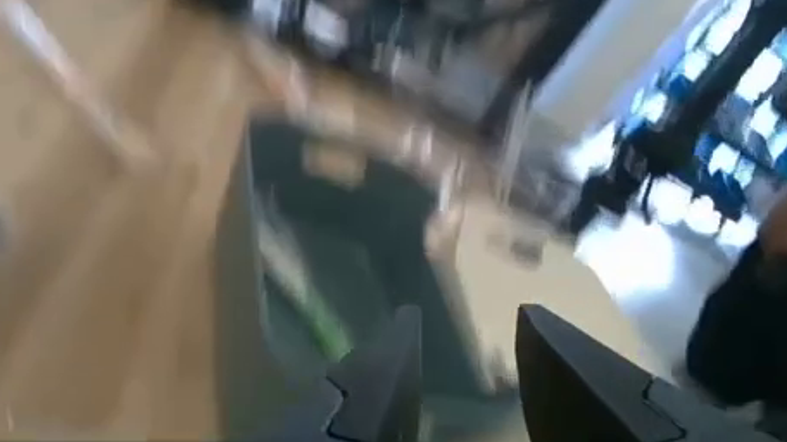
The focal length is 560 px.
- Which direction and how far sideways to align the fingertips with the green tray near (302, 304)? Answer in centimeters. Use signs: + is left.
= +8.6
- how far forward must the claw go to be level with the green tray near (302, 304)
Answer in centimeters.
= 20.5
